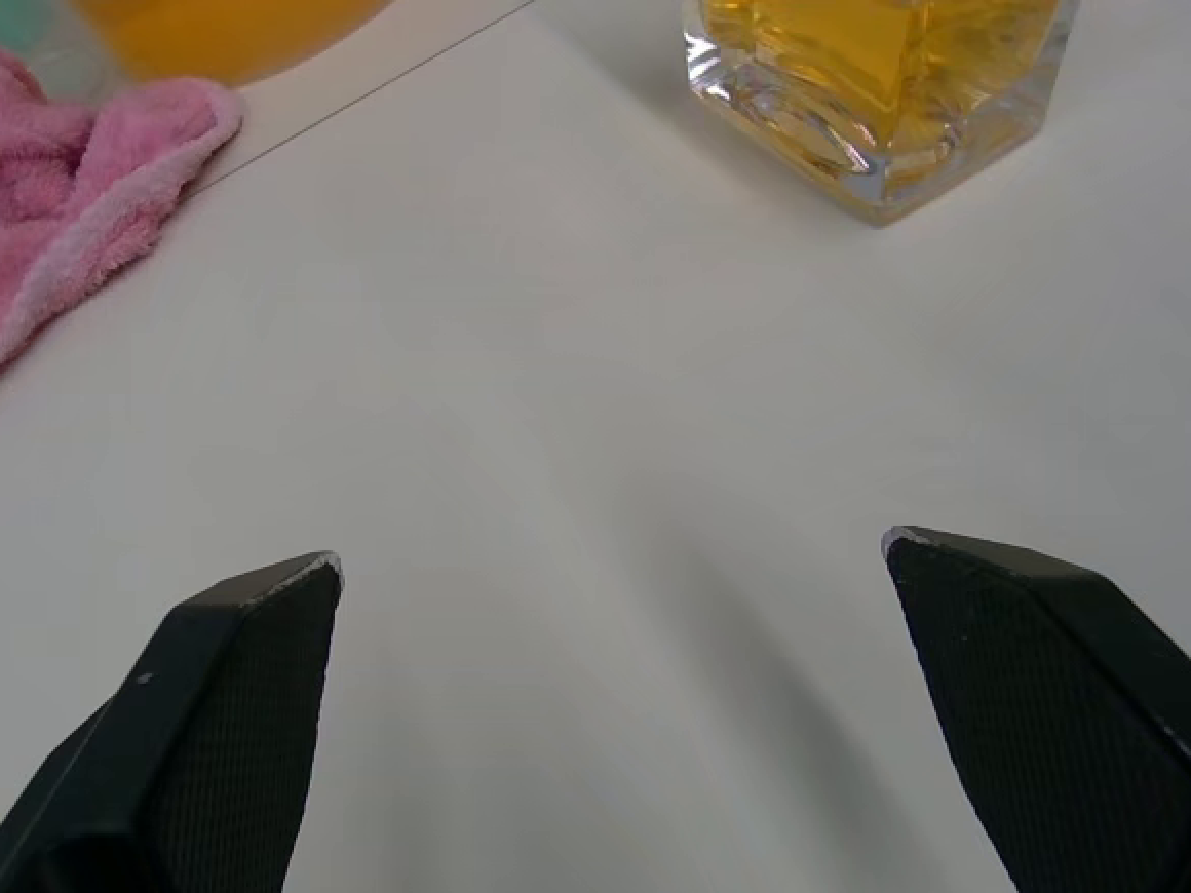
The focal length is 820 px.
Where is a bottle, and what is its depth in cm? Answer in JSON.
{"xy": [890, 97], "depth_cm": 18.5}
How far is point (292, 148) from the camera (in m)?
0.31
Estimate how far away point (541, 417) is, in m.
0.20
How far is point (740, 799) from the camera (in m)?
0.14
